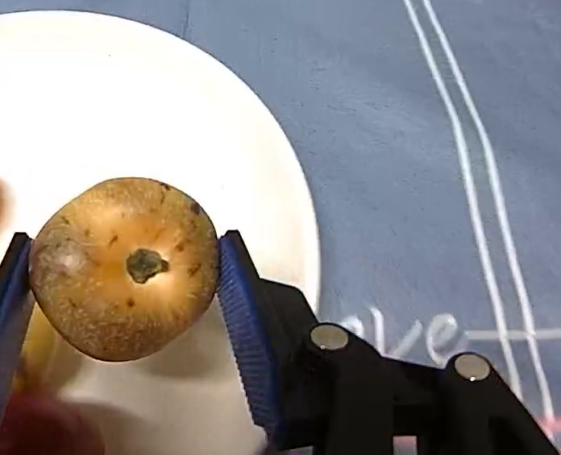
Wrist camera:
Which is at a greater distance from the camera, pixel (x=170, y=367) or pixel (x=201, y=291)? pixel (x=170, y=367)
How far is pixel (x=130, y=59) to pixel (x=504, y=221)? ~18.3 centimeters
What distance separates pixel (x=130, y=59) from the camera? ~20.6 centimeters
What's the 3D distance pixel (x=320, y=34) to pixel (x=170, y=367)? ~18.8 centimeters
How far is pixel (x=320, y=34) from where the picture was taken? ~25.6 centimeters
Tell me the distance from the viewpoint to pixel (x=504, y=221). ~20.2 centimeters
